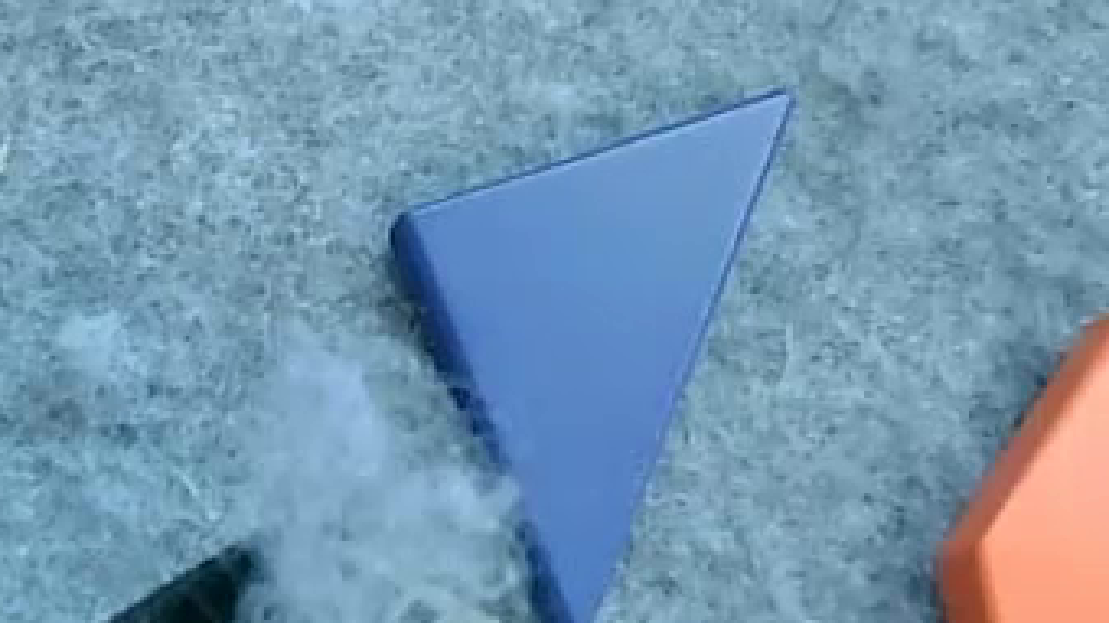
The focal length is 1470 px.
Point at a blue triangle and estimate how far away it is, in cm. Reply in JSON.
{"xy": [565, 282], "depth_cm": 14.6}
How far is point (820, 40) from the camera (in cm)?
16.6
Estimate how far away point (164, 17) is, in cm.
15.5
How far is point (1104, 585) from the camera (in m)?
0.147
